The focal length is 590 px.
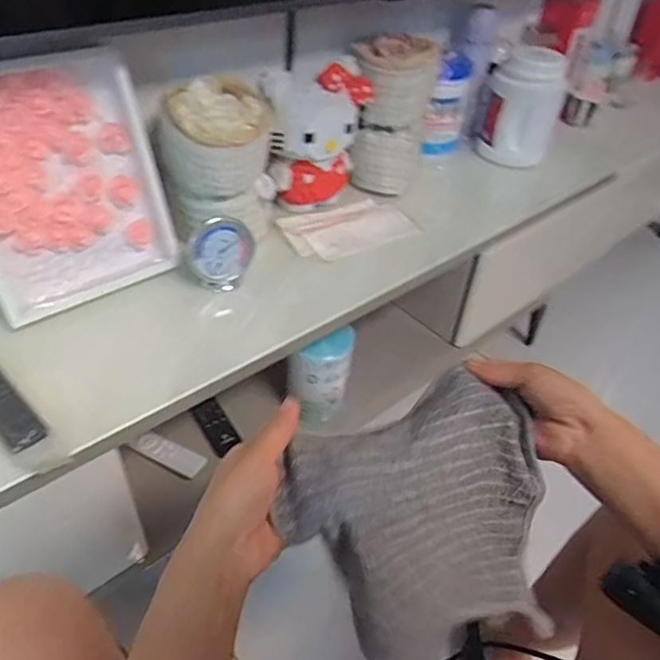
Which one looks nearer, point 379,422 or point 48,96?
point 48,96

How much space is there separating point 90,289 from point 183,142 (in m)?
0.212

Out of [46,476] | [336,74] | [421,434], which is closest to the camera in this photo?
[421,434]

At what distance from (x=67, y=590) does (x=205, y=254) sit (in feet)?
1.402

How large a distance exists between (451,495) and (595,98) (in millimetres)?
1276

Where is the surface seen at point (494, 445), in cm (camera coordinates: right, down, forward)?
(12.5, 8.8, 44.7)

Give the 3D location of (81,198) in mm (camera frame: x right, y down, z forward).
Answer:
(-301, -159, 710)

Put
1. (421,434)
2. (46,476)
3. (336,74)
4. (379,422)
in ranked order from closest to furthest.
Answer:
1. (421,434)
2. (46,476)
3. (336,74)
4. (379,422)

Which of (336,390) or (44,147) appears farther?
(336,390)

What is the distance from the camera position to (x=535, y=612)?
1.589 ft

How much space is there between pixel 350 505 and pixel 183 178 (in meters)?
0.535

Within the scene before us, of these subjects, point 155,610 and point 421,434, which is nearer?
point 155,610

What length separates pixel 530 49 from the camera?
111.4 centimetres

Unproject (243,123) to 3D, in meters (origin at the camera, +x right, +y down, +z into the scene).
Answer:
(-0.106, -0.252, 0.719)

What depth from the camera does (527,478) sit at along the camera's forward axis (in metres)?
0.446

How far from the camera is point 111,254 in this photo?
0.763 m

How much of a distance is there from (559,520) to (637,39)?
120.8 cm

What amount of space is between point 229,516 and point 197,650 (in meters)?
0.072

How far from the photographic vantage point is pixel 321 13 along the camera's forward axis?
0.870 meters

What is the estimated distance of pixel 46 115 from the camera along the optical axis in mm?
657

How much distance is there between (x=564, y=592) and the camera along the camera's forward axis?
2.122 feet

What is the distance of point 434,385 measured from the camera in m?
0.490

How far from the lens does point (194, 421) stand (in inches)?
36.39
